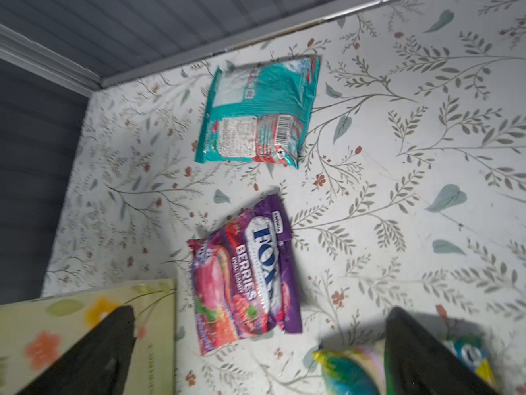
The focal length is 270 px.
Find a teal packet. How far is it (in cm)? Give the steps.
Location: (260, 113)
Opposite edges: (255, 162), (260, 62)
Size in the image = sqrt((260 - 255)^2 + (162 - 62)^2) = 100 px
True size: about 12.9 cm
Depth = focal length * true size / size in the image = 270 * 12.9 / 100 = 34.8 cm
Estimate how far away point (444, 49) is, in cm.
26.1
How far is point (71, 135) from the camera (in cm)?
66.4
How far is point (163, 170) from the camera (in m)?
0.45
